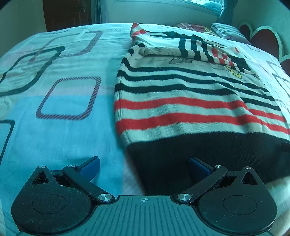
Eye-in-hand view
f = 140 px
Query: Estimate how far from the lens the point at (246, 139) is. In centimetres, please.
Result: Its depth is about 17.1 centimeters.
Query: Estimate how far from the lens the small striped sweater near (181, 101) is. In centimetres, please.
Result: Its depth is about 20.2 centimeters.
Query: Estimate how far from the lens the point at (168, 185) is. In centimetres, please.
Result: Its depth is about 13.6 centimeters.
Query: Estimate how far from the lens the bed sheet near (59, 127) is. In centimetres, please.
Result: Its depth is about 16.9 centimeters.
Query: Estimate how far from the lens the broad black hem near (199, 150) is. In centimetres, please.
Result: Its depth is about 15.8 centimeters.
